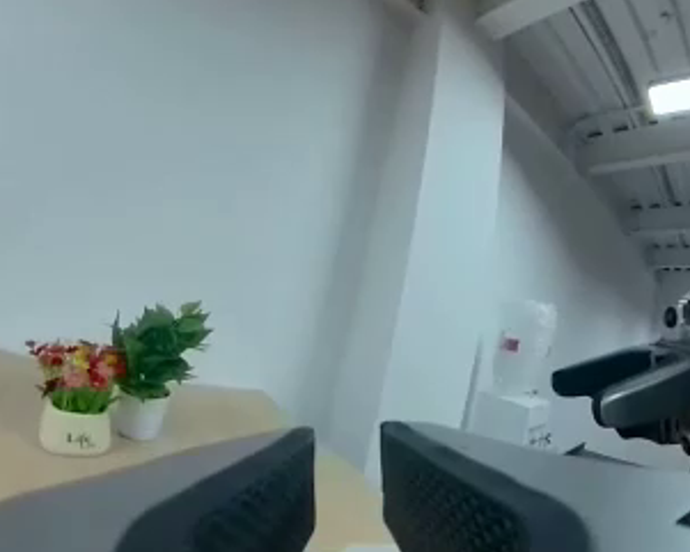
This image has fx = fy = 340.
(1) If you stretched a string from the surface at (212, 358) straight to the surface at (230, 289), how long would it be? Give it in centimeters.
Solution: Roughly 25.9 centimeters in a straight line.
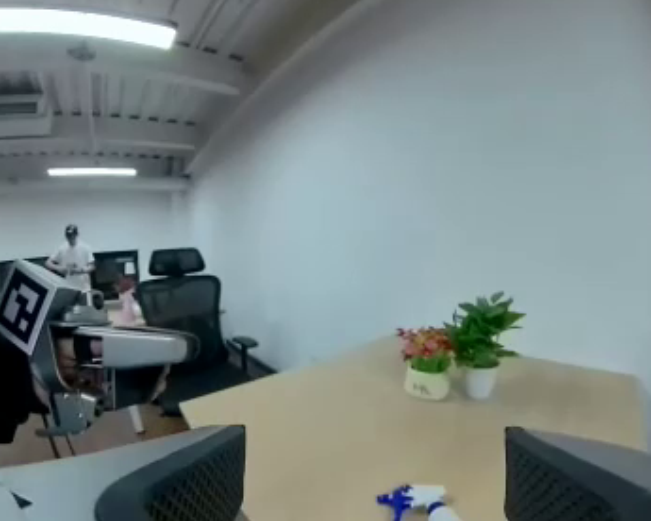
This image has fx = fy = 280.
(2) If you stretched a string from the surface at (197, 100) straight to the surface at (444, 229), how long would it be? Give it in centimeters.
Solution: Roughly 381.9 centimeters in a straight line.
